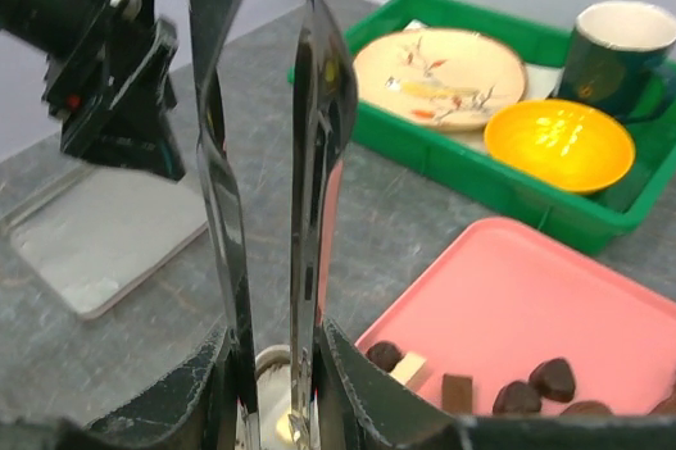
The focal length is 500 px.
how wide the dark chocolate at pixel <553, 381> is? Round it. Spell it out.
Three centimetres
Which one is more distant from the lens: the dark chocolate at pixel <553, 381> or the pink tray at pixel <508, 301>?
The pink tray
